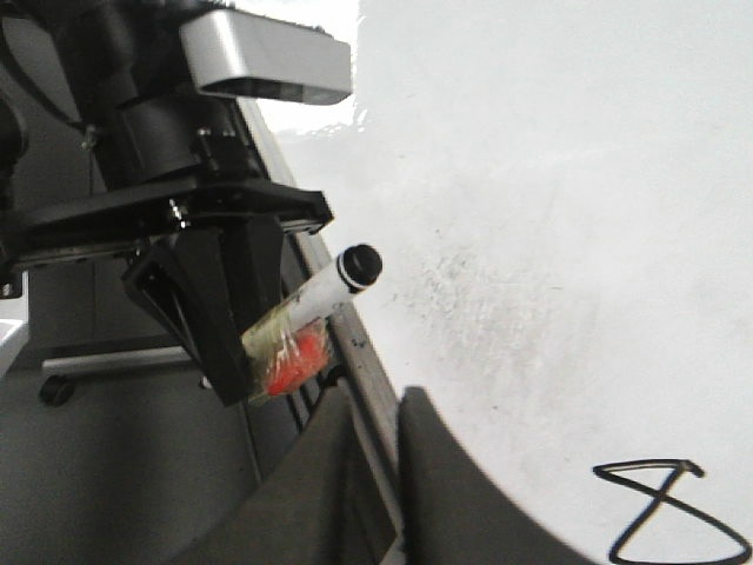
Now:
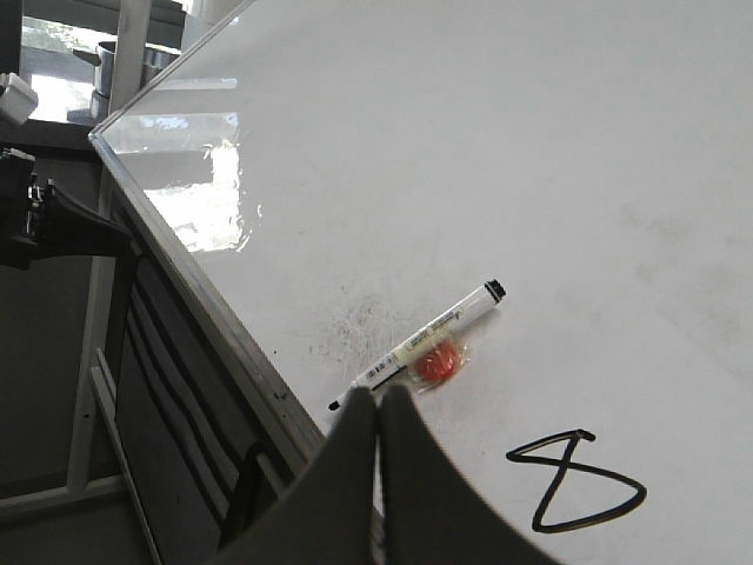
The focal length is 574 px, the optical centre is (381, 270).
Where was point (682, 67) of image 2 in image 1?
out of view
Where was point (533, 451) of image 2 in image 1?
[626, 472]
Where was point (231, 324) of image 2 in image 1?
[319, 251]
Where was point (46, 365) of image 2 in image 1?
hidden
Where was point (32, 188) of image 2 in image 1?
moved
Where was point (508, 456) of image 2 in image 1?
[596, 470]
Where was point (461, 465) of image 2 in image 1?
[540, 465]
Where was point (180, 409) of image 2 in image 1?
hidden
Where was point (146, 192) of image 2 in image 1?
hidden
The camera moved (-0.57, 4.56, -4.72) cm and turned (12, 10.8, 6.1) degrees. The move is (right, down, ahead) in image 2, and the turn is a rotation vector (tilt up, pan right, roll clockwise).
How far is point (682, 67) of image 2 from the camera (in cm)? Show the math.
Same point in image 1: out of view, so can't triangulate
Depth by eye ≈ 42.0 cm
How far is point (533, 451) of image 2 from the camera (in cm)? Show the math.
Same point in image 1: (626, 472)
Lens distortion: small
Corrected for the turn = (626, 472) rotated by (-12, -10.8, -6.1) degrees = (549, 577)
Parallax in y = 577 - 451 = 126 px
Pixels from centre = 577 - 270 = 307 px
Depth = (focal length * move down - pixels from centre * move ahead) / parallax = (574 * 4.56 - 307 * (-4.72)) / 126 = (2617.44 - (-1449.04)) / 126 = 4066.48 / 126 = 32.3 cm
